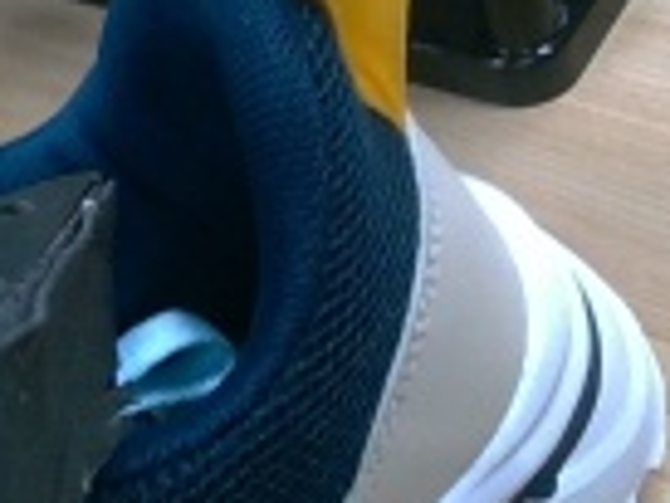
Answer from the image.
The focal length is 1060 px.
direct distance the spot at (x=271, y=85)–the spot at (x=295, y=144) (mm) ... 7
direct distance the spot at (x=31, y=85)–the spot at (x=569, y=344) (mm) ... 194
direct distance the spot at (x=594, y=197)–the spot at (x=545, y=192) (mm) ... 10
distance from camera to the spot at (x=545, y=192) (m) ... 0.220
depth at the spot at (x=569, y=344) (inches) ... 6.1
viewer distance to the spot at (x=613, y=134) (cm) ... 22.4
